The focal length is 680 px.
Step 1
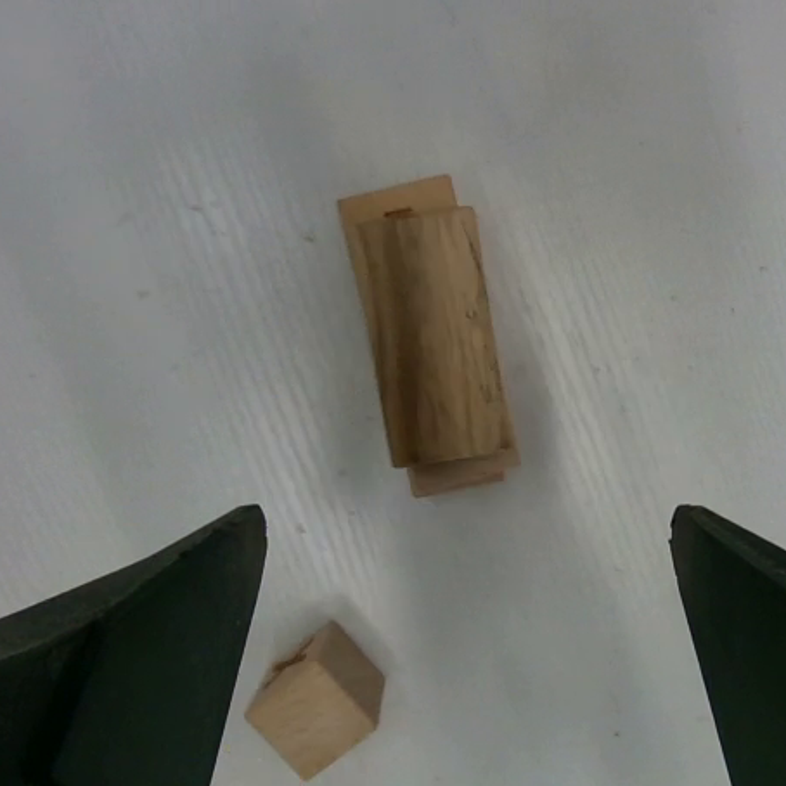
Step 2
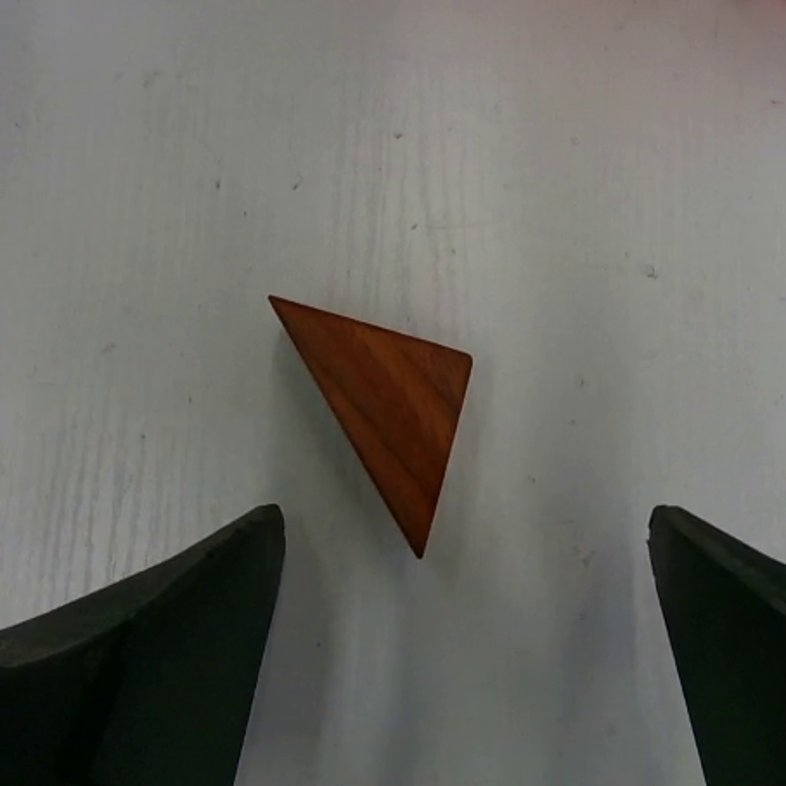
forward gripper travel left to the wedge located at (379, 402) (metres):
0.007
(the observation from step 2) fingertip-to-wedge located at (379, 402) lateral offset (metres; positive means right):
-0.018
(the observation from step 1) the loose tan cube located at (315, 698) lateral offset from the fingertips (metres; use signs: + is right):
-0.048
